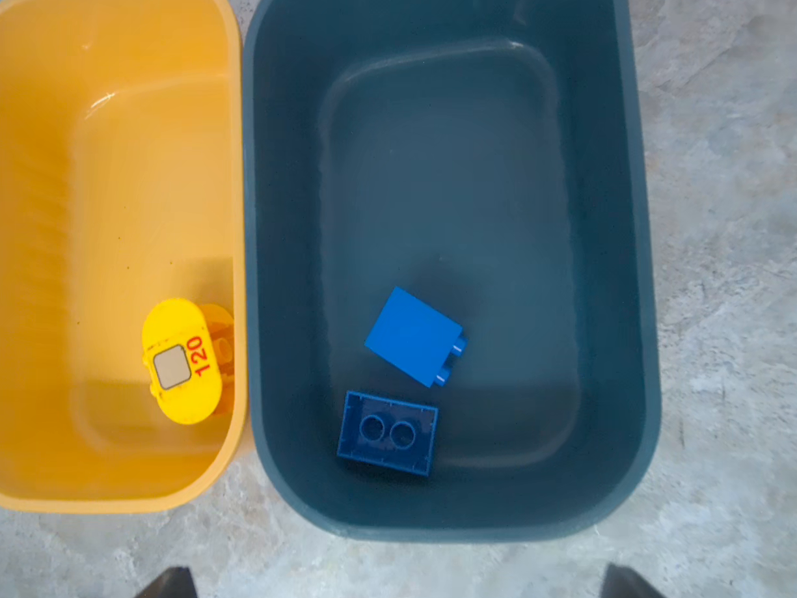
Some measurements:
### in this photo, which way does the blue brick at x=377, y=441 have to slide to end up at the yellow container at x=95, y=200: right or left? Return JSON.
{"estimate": "left"}

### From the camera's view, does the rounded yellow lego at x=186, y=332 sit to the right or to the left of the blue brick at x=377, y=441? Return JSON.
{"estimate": "left"}

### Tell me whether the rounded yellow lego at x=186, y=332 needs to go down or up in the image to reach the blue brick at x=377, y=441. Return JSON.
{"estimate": "down"}

